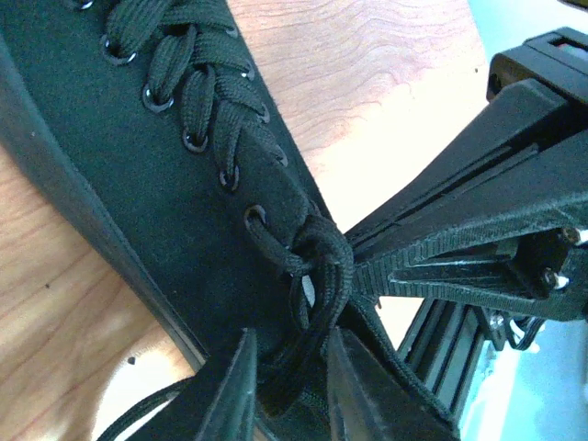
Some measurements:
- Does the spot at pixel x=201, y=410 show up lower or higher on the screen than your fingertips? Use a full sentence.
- In the picture, the spot at pixel x=201, y=410 appears lower than the fingertips.
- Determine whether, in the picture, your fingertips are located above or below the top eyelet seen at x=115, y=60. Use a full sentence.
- In the picture, the fingertips are below the top eyelet seen at x=115, y=60.
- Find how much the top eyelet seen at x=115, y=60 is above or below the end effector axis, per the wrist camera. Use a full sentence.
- Viewed through the wrist-mounted camera, the top eyelet seen at x=115, y=60 is displaced vertically from the gripper's boresight by 0.071 m up.
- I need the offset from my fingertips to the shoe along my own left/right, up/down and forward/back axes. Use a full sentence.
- To bring the fingertips to the shoe, the gripper must move 0.045 m left, 0.055 m up and 0.036 m forward.
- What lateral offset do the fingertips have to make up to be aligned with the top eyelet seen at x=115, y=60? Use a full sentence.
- Taken left-right from the claw, the top eyelet seen at x=115, y=60 is located 0.051 m left.
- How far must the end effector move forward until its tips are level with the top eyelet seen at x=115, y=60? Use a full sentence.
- Depth-wise, along the approach, the top eyelet seen at x=115, y=60 lies in front of the fingers by 0.039 m.
